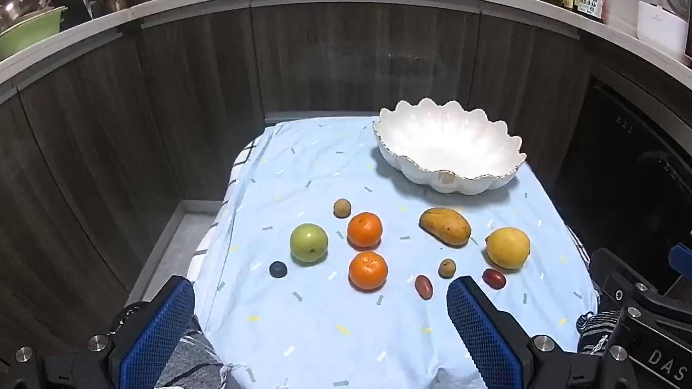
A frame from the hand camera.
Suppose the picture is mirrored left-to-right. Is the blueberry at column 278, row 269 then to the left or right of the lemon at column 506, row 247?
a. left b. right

b. right

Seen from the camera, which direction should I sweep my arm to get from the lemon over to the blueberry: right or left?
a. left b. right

a. left

